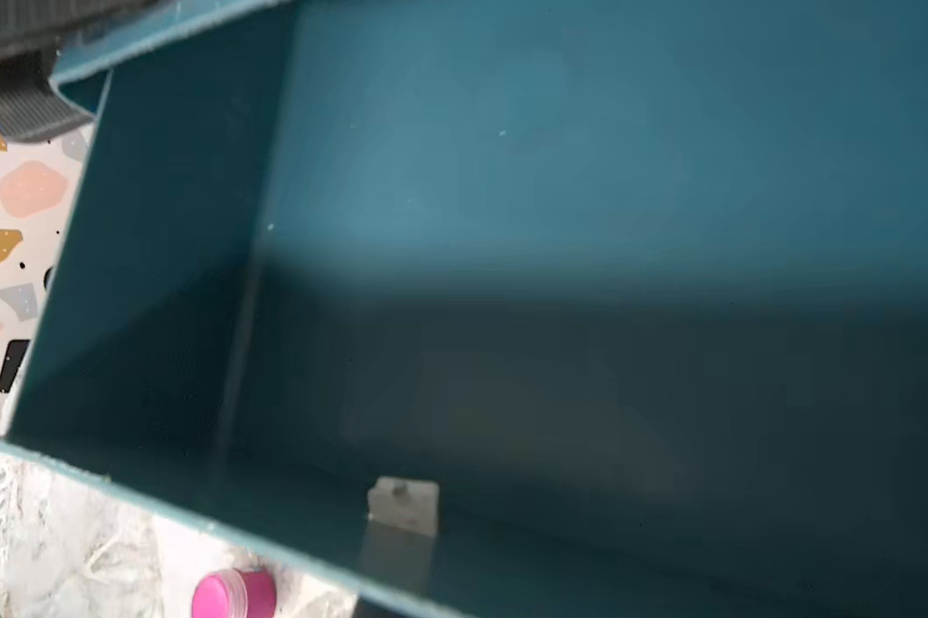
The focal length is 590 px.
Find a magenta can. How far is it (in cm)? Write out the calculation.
Position in the image: (237, 593)
Endpoints: (191, 607), (275, 604)
Apparent span = sqrt((275 - 191)^2 + (607 - 604)^2) = 84 px
Physical span ≈ 4.4 cm
Distance = focal length * physical span / apparent span = 590 * 4.4 / 84 = 30.9 cm
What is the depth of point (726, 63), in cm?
10.8
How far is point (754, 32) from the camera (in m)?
0.106
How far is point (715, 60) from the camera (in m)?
0.109
